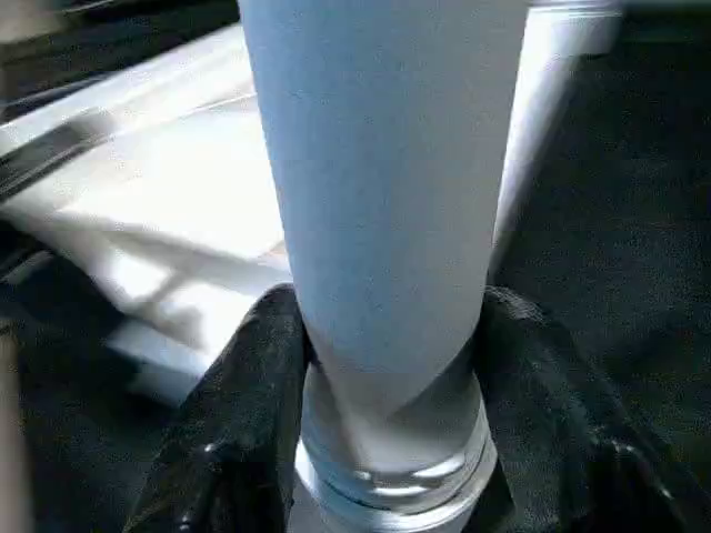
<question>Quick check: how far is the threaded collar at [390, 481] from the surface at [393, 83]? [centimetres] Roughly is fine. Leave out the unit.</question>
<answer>8</answer>
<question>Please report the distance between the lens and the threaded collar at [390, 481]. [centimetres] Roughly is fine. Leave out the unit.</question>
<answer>10</answer>
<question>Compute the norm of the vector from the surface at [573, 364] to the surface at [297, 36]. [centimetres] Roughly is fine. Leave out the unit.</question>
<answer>6</answer>
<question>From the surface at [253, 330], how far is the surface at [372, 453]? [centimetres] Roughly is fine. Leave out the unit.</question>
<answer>4</answer>
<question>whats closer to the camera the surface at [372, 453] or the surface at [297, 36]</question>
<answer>surface at [297, 36]</answer>
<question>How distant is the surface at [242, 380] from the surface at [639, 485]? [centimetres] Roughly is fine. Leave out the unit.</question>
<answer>6</answer>
